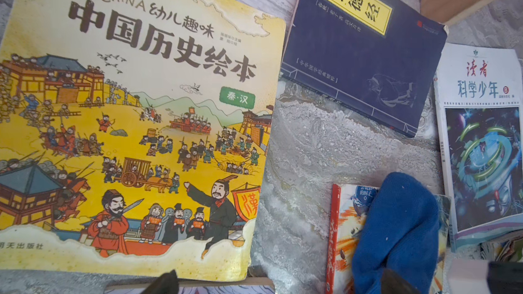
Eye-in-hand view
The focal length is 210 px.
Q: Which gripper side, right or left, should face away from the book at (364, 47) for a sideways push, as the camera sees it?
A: left
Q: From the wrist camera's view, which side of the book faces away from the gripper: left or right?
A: right
